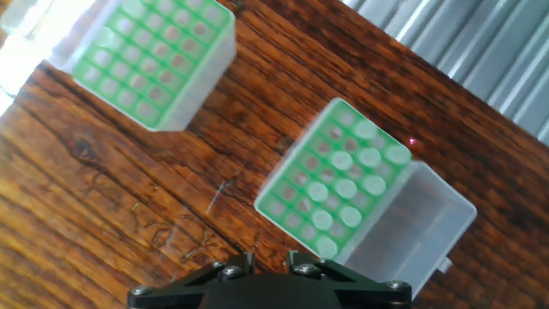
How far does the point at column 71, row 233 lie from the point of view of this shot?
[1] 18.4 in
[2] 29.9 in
[1] 18.4 in
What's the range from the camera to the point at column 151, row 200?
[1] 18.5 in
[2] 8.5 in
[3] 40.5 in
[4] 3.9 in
[1] 18.5 in
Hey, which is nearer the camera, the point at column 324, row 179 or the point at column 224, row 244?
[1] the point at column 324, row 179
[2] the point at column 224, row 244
[1] the point at column 324, row 179
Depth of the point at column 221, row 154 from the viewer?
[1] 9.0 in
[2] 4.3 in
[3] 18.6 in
[3] 18.6 in
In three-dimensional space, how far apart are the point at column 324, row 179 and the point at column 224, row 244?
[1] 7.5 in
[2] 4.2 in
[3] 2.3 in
[1] 7.5 in
